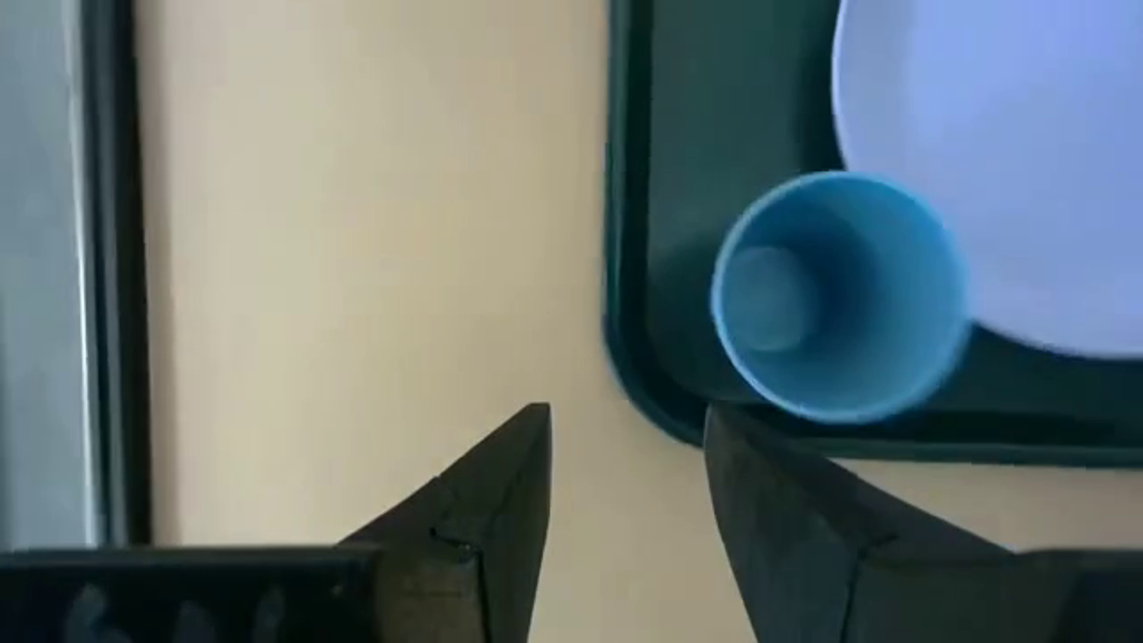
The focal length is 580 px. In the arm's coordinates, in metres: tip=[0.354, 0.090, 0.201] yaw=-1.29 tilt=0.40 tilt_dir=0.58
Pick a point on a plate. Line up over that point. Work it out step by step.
Plate: pixel (986, 90)
Where the gripper would land: (644, 374)
Offset right in the picture ≈ 0.179 m
Offset up in the picture ≈ 0.149 m
Picture right, in the arm's axes = (cos(yaw), sin(yaw)) = (cos(-1.29), sin(-1.29)) = (0.277, -0.961)
Picture up, in the arm's axes = (-sin(yaw), cos(yaw)) = (0.961, 0.277)
Move = offset right × picture right + offset up × picture up = 0.179 × (0.277, -0.961) + 0.149 × (0.961, 0.277) = (0.193, -0.131) m
Goal = tip + move = (0.354, 0.090) + (0.193, -0.131) = (0.547, -0.041) m
Distance to move = √(0.193² + (-0.131)²) = 0.233 m
Lined up before the move (within 0.02 m)? 0.233 ≥ 0.02, so no
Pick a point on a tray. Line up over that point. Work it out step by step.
Tray: pixel (720, 125)
Where the gripper would land: (644, 374)
Offset right in the picture ≈ 0.044 m
Offset up in the picture ≈ 0.137 m
Picture right, in the arm's axes = (cos(yaw), sin(yaw)) = (cos(-1.29), sin(-1.29)) = (0.277, -0.961)
Picture up, in the arm's axes = (-sin(yaw), cos(yaw)) = (0.961, 0.277)
Move = offset right × picture right + offset up × picture up = 0.044 × (0.277, -0.961) + 0.137 × (0.961, 0.277) = (0.144, -0.004) m
Goal = tip + move = (0.354, 0.090) + (0.144, -0.004) = (0.498, 0.086) m
Distance to move = √(0.144² + (-0.004)²) = 0.144 m
Lined up before the move (within 0.02 m)? 0.144 ≥ 0.02, so no
